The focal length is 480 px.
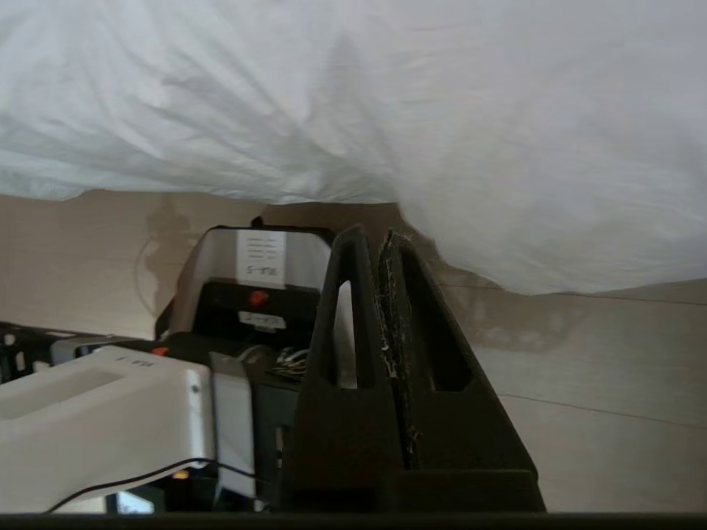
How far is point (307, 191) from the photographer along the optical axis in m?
0.631

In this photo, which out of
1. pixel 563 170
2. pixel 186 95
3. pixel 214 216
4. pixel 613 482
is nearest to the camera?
pixel 563 170

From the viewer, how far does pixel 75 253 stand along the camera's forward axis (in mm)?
1510

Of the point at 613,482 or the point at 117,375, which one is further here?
the point at 613,482

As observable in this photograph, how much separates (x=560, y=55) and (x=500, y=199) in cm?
13.2

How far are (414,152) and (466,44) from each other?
101 millimetres

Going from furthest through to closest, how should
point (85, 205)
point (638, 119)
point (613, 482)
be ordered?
point (85, 205), point (613, 482), point (638, 119)

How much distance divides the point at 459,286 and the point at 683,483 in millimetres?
497

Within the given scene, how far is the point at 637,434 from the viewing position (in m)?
0.835

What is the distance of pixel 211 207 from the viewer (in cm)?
122.5

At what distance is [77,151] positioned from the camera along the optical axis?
644 millimetres

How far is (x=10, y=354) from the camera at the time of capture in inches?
29.10

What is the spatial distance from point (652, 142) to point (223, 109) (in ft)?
1.293

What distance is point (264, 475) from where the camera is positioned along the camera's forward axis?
54.1 cm

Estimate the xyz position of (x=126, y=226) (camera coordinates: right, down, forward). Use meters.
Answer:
(-0.678, -0.115, 1.385)

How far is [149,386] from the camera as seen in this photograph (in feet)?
1.736

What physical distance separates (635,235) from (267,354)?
45.4 centimetres

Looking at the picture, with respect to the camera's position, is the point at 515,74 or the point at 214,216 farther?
the point at 214,216

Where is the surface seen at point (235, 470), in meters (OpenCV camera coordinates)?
(-0.140, 0.239, 0.549)

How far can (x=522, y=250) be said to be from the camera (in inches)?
18.54

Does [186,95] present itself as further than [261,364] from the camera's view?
No

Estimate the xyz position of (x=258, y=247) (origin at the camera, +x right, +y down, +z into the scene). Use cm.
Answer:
(-17.2, -3.1, 83.2)

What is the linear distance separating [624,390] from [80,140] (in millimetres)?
941
